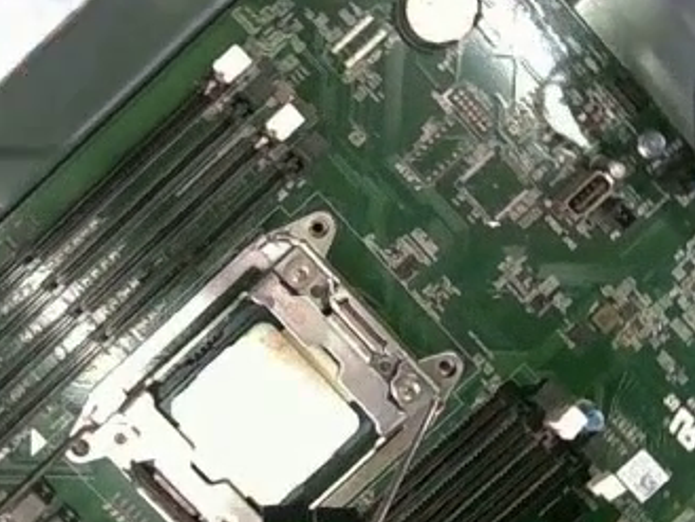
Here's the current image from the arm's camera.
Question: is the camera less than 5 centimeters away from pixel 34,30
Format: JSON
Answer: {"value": false}

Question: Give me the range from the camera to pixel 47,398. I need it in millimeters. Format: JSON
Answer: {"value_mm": 239}

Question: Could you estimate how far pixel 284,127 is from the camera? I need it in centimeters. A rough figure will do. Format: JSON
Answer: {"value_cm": 22}

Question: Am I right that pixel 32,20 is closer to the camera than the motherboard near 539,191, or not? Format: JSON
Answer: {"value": true}

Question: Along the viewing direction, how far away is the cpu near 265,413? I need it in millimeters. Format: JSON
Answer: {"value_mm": 242}

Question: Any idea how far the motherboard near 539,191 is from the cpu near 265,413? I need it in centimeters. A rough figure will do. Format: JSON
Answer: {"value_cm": 10}

